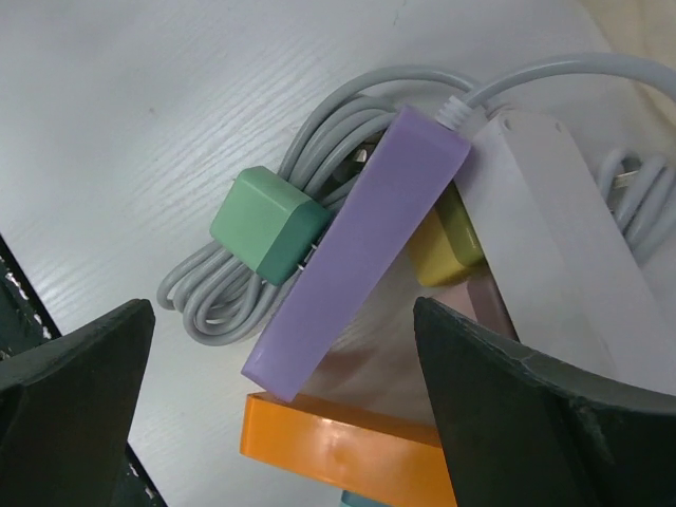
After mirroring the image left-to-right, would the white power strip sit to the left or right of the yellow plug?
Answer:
left
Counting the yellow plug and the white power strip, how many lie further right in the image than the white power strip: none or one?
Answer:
none
